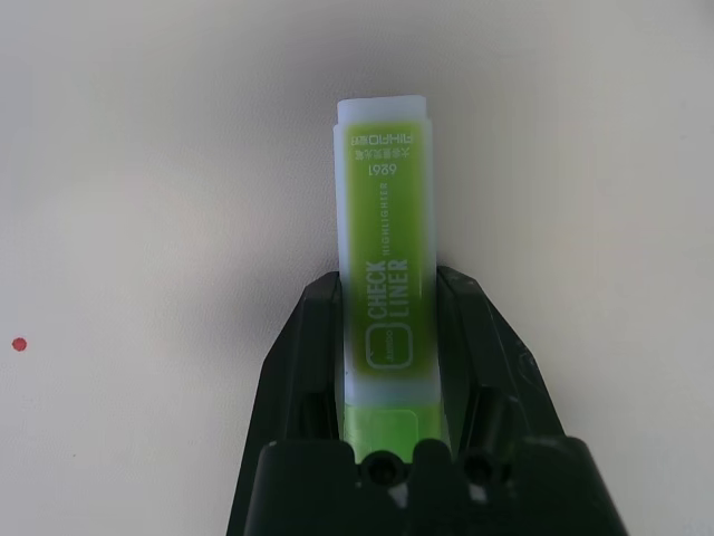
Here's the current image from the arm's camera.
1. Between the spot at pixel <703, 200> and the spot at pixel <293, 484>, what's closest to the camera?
spot at pixel <293, 484>
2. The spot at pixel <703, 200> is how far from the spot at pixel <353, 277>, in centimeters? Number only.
9.4
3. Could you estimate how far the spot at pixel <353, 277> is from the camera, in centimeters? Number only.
10.9
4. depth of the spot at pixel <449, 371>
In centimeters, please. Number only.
9.8
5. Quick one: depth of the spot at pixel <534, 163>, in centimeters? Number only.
11.7
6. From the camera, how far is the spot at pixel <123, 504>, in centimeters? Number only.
13.6
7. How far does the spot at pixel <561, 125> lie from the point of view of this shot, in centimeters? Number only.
11.5
